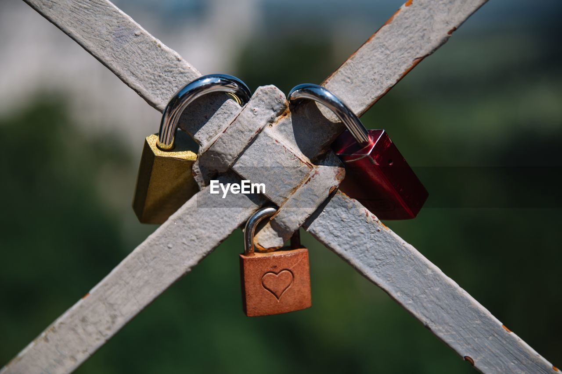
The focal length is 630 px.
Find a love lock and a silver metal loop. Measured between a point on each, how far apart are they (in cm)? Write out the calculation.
Love lock: at (274, 274), depth: about 24.7 cm
Silver metal loop: at (194, 94), depth: about 22.4 cm
Difference across the image: about 7.2 cm
Depth difference = 24.7 - 22.4 = 2.3 cm
Straight-line distance = sqrt(difference across the image^2 + depth difference^2) = sqrt(7.2^2 + 2.3^2) = 7.6 cm
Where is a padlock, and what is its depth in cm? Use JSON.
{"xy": [175, 151], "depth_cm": 24.3}
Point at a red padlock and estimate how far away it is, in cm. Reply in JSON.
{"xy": [369, 162], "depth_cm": 23.7}
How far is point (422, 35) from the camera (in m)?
0.227
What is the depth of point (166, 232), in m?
0.235
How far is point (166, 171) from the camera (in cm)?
24.7
